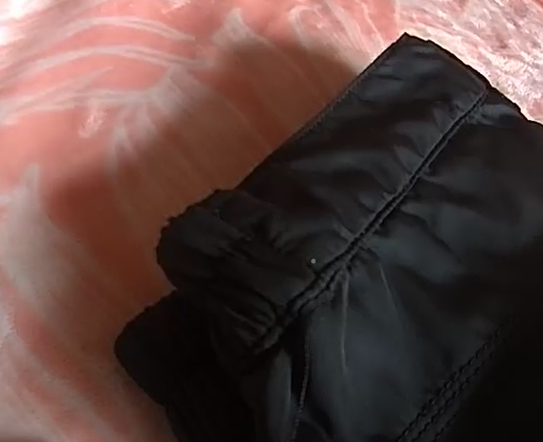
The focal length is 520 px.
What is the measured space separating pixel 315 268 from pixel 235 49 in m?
0.137

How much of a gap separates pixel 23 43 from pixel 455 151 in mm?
166

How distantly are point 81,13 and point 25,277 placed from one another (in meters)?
0.131

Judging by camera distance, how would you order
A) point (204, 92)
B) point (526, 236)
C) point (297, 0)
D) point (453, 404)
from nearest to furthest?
1. point (453, 404)
2. point (526, 236)
3. point (204, 92)
4. point (297, 0)

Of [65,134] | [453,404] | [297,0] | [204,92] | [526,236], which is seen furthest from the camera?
[297,0]

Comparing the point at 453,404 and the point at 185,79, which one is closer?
the point at 453,404

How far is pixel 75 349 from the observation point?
120mm

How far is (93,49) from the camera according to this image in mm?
190

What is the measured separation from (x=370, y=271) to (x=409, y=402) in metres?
0.031

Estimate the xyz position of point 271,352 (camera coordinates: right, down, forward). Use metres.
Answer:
(0.000, 0.025, 0.095)

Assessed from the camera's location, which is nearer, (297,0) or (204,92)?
(204,92)

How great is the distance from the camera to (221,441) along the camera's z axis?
0.105 meters

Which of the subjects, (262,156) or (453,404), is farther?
(262,156)

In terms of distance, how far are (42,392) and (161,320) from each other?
0.116ft

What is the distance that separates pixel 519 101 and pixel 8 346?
272 mm

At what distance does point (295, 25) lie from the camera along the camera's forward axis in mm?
236

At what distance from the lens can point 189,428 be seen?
4.30 inches

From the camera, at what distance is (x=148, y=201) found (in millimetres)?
154

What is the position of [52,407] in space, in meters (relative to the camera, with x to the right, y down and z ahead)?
(-0.054, 0.043, 0.110)

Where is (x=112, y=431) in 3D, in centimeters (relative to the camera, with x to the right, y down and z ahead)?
(-3.9, 4.9, 11.0)

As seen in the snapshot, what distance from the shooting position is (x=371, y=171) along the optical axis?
135 millimetres

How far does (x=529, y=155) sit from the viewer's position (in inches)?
6.12

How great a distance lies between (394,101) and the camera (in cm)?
16.0
